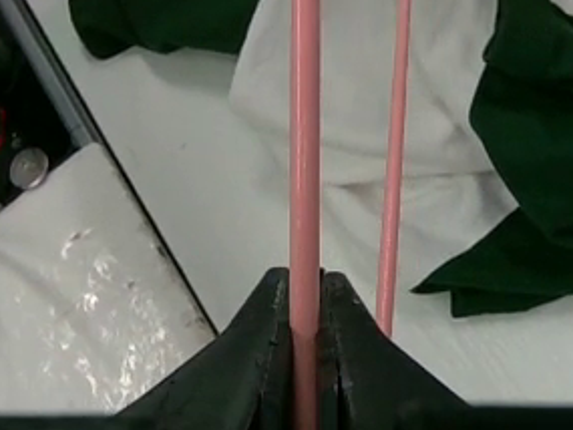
depth to pixel column 304, row 334 (inches) = 4.2
d(pixel column 93, row 103, pixel column 242, row 89) (inches) = 6.1
true distance pixel column 304, row 334 to pixel column 234, row 406 (inches) = 1.0
